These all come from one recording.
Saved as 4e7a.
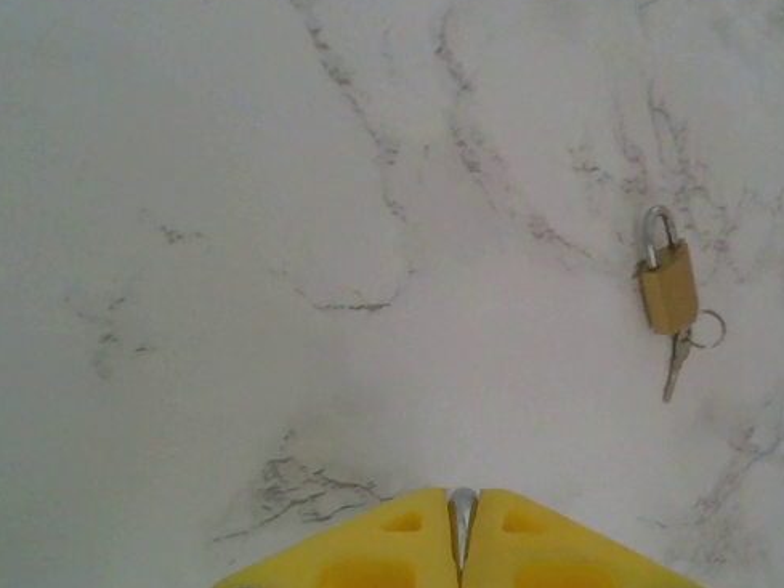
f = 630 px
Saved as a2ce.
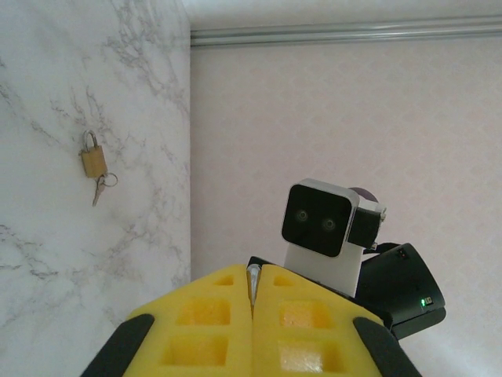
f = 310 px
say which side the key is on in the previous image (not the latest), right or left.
right
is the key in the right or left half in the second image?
left
